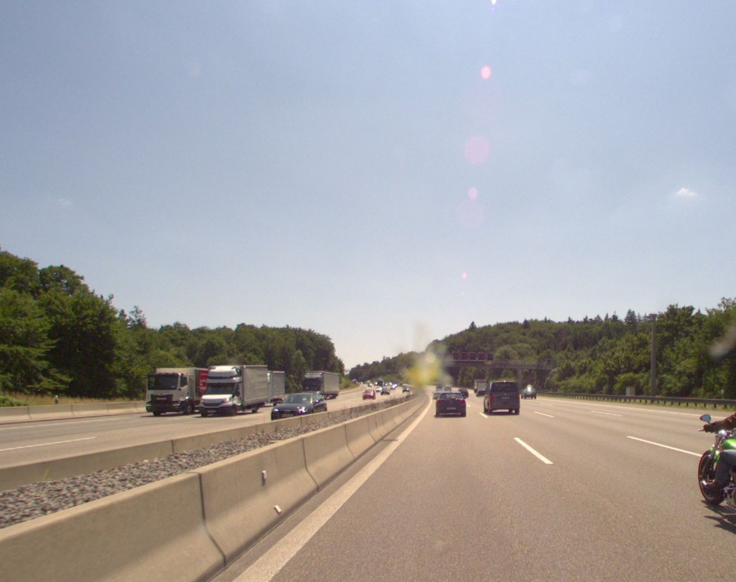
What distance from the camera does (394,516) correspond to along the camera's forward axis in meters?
6.13

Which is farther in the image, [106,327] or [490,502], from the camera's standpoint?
[106,327]

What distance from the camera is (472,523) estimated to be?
18.5ft

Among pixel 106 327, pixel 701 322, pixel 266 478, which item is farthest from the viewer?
pixel 106 327

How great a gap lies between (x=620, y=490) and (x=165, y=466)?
243 inches

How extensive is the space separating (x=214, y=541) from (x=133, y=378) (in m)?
69.6

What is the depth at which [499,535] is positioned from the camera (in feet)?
16.7

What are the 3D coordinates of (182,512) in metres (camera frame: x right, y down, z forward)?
(-1.47, 1.77, 4.39)

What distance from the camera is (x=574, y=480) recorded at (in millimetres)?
7953

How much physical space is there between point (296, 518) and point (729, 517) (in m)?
5.07

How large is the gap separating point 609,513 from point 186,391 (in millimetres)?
35237

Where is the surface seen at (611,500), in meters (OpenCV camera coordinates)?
(3.22, 2.69, 6.40)

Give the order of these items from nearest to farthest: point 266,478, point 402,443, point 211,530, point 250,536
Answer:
1. point 211,530
2. point 250,536
3. point 266,478
4. point 402,443

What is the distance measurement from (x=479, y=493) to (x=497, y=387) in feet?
75.5

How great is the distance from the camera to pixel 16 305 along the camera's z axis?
61284 millimetres

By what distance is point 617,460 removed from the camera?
1009 centimetres

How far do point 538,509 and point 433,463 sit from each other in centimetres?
466

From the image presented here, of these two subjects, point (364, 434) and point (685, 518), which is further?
point (364, 434)

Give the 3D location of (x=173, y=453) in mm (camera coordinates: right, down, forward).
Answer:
(-2928, 2502, 8588)

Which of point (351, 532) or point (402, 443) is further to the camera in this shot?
point (402, 443)

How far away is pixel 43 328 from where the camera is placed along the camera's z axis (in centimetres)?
6105

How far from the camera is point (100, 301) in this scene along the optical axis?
6930 centimetres

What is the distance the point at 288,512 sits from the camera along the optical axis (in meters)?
6.50
